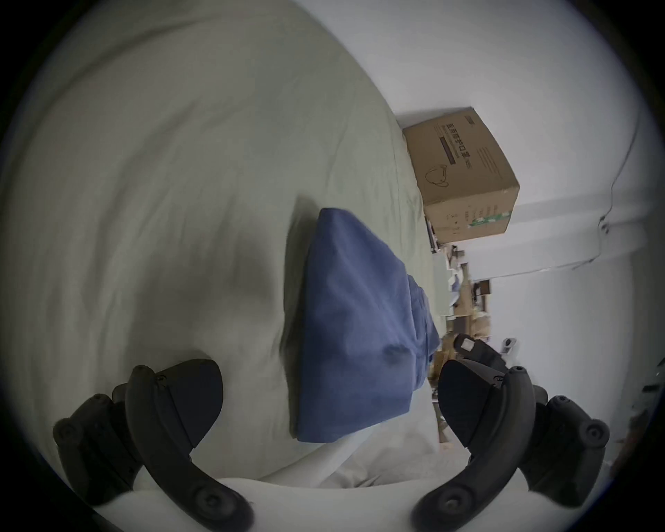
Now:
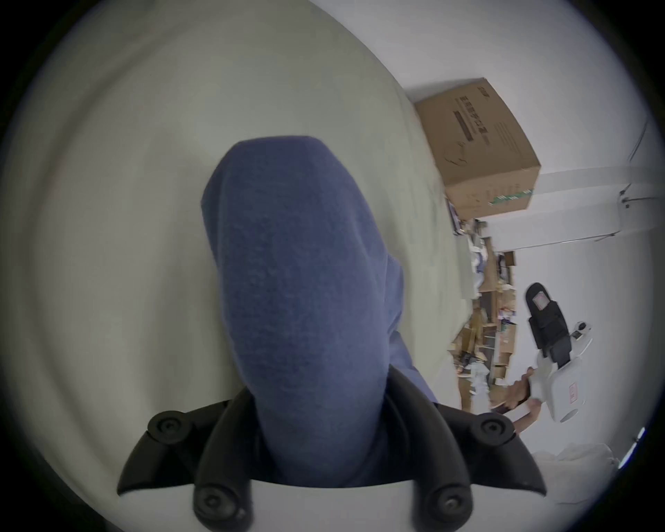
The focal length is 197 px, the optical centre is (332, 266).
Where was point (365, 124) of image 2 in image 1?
[352, 121]
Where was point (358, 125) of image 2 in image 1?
[346, 119]
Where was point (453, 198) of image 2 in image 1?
[432, 218]
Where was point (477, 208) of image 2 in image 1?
[455, 230]
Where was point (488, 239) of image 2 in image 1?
[465, 265]
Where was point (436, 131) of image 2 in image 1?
[421, 154]
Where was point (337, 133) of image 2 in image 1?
[327, 116]
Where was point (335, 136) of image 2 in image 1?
[324, 118]
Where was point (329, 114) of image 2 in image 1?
[321, 101]
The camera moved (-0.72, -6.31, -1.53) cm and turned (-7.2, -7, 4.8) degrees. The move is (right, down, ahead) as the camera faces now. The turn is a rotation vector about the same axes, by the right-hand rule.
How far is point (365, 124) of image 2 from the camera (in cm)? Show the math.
Same point in image 1: (352, 121)
Lens distortion: too large to triangulate
Depth by eye ≈ 25.7 cm
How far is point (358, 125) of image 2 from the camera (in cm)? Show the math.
Same point in image 1: (346, 119)
Lens distortion: too large to triangulate
Depth by eye ≈ 24.0 cm
